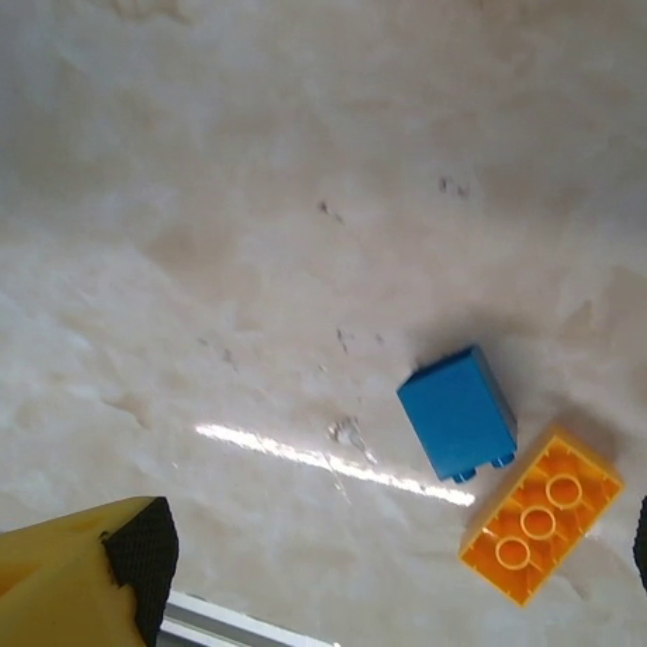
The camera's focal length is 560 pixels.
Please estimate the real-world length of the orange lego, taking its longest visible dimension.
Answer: roughly 6.4 centimeters
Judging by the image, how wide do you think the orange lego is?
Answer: roughly 3.4 centimeters
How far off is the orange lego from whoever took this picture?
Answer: roughly 20.6 centimeters
